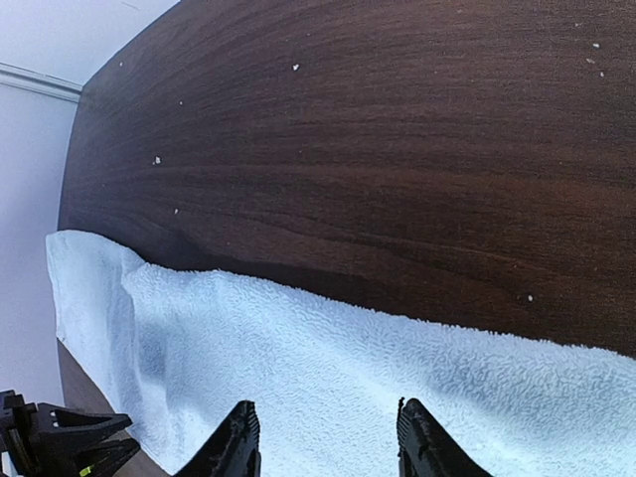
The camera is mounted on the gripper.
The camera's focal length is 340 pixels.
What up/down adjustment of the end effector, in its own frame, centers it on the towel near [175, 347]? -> The gripper should go 2.2 in down.
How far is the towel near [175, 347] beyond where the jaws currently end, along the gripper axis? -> Looks like 3.4 in.
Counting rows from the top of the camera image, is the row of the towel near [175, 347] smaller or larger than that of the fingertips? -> The row number is smaller for the towel near [175, 347].
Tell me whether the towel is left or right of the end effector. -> I'd say left.
